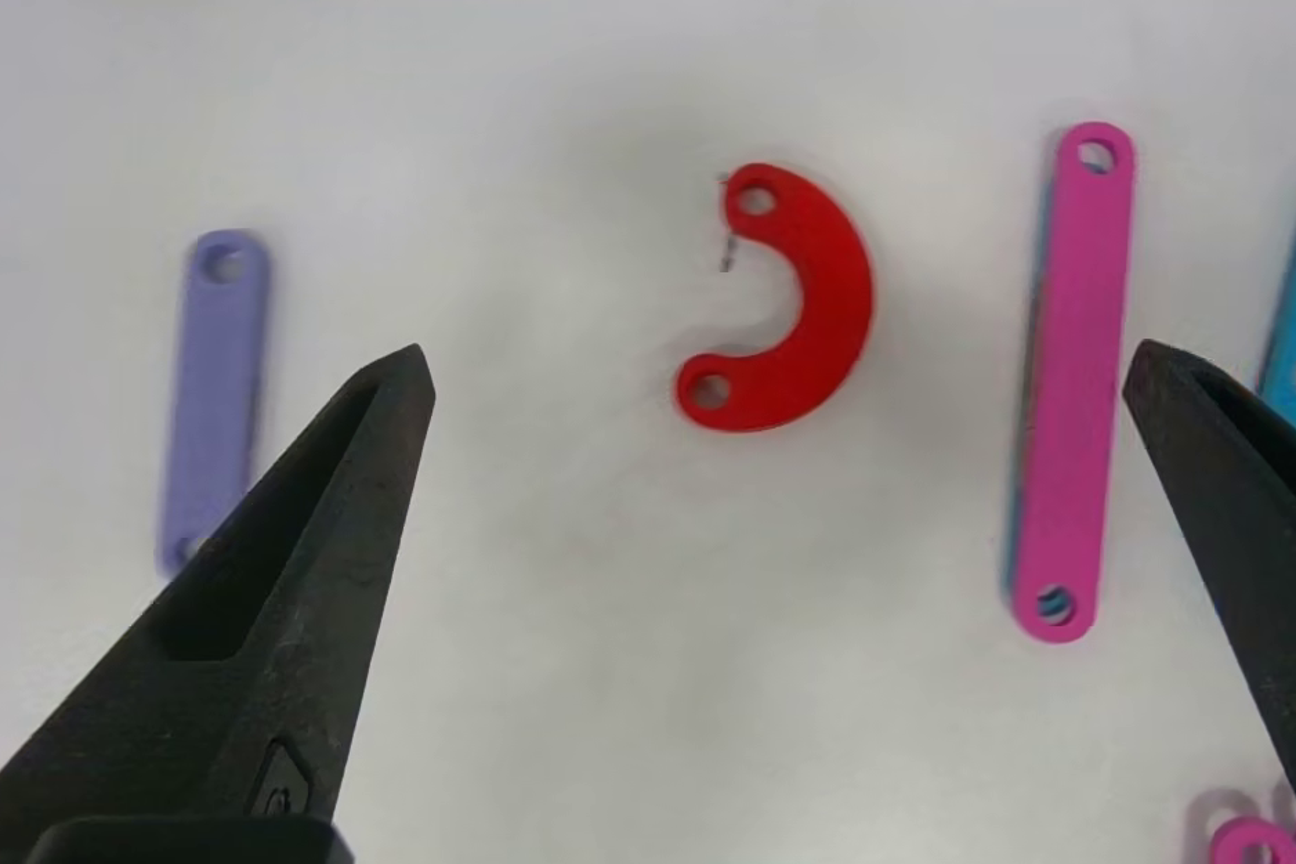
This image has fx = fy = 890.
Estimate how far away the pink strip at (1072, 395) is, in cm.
22.1
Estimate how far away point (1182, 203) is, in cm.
23.6
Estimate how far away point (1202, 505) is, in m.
0.103
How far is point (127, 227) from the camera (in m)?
0.229
